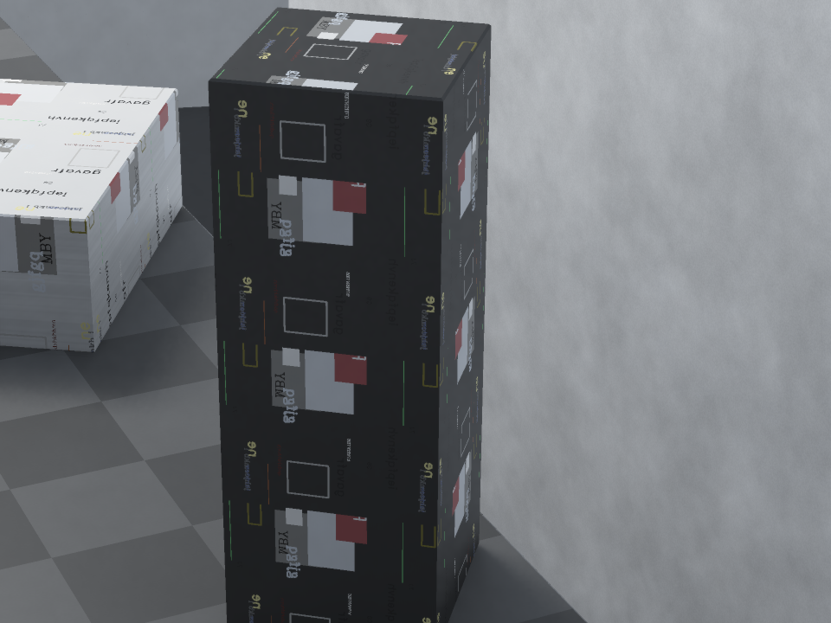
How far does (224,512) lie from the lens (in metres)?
0.73

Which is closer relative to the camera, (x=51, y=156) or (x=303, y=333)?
(x=303, y=333)

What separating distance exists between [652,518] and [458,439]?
0.41 meters

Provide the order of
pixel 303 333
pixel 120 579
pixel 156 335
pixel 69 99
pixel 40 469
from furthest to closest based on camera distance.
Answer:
pixel 69 99
pixel 156 335
pixel 40 469
pixel 120 579
pixel 303 333

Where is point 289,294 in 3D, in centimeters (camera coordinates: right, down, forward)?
(-3.9, -0.5, 68.9)

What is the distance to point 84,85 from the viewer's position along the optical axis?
41.57 inches

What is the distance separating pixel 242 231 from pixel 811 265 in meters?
0.35

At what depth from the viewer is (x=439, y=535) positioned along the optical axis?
71.8 centimetres

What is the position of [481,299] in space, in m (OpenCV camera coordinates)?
(0.023, -0.004, 0.751)

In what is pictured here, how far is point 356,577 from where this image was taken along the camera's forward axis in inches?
28.69

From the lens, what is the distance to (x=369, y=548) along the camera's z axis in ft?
2.37

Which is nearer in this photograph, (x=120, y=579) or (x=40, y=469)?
(x=120, y=579)

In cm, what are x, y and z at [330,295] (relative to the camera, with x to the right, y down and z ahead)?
(-2.7, -0.5, 68.6)

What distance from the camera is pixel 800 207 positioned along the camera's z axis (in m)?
0.95

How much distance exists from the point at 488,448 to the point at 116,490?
489 millimetres

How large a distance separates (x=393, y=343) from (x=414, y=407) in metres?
0.02

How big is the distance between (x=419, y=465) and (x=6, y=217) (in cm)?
28.3

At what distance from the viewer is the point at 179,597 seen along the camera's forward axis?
2.515 ft

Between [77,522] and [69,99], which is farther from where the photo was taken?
[69,99]

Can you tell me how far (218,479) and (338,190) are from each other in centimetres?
20.4

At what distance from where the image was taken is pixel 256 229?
682mm

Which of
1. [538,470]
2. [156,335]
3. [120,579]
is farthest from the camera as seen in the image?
[538,470]

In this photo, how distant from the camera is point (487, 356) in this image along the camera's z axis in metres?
1.27
